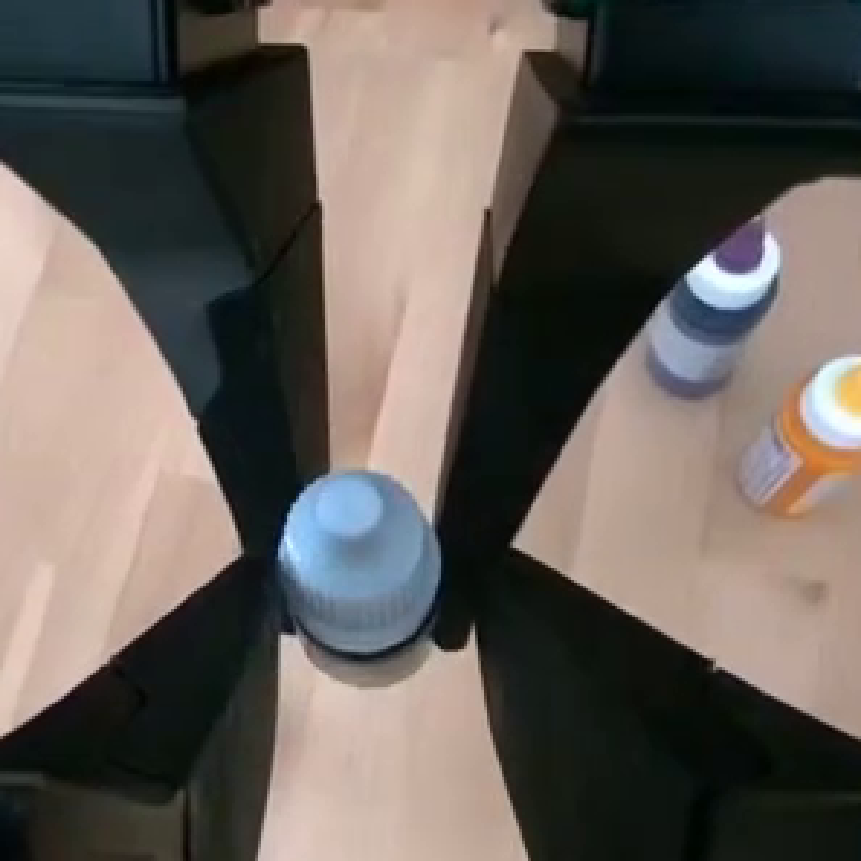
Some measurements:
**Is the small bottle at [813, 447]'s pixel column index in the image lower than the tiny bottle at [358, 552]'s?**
no

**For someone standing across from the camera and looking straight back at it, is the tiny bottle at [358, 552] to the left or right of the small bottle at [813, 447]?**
right

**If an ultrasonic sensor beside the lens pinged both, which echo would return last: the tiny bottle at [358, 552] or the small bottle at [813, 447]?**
the small bottle

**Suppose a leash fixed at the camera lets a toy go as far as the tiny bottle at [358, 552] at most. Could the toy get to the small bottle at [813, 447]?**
no

